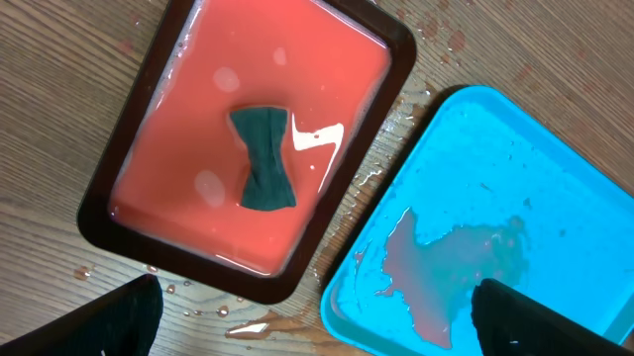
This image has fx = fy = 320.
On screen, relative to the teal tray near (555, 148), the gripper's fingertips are lower.
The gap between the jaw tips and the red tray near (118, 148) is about 23 centimeters.
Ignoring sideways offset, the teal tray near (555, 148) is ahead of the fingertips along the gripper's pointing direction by 26 centimeters.
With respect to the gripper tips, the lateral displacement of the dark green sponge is 4 centimeters to the left.
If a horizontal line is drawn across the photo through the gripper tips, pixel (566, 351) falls below it.
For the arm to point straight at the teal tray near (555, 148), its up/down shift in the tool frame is 5 centimeters down.
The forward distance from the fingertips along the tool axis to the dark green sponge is 18 centimeters.
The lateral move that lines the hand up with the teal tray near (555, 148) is 26 centimeters to the right.
